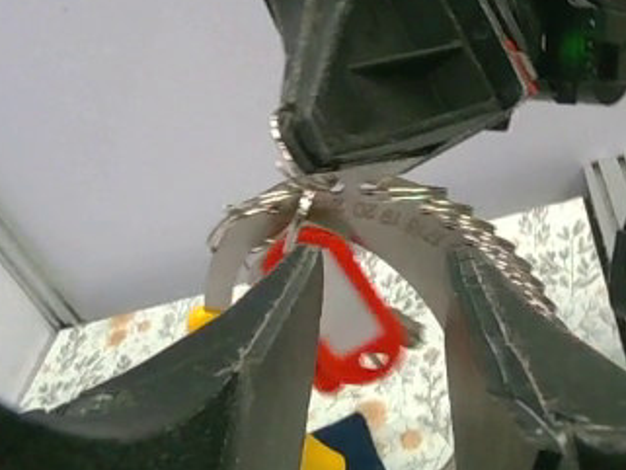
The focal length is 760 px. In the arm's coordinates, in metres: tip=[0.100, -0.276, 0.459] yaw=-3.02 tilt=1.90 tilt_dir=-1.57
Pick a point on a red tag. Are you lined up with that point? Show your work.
Red tag: at (340, 313)
Where the gripper would land if lowered straight down: below the picture
Gap right in the picture ≈ -0.018 m
Gap up in the picture ≈ 0.019 m
Picture right, in the arm's axes = (cos(yaw), sin(yaw)) = (cos(-3.02), sin(-3.02)) = (-0.993, -0.121)
Picture up, in the arm's axes = (-sin(yaw), cos(yaw)) = (0.121, -0.993)
Move = gap right × picture right + gap up × picture up = -0.018 × (-0.993, -0.121) + 0.019 × (0.121, -0.993) = (0.020, -0.017) m
Target = tip + move = (0.100, -0.276) + (0.020, -0.017) = (0.120, -0.293) m
Distance to move = √(0.020² + (-0.017)²) = 0.026 m
Lined up (within 0.02 m)? 0.026 ≥ 0.02, so no
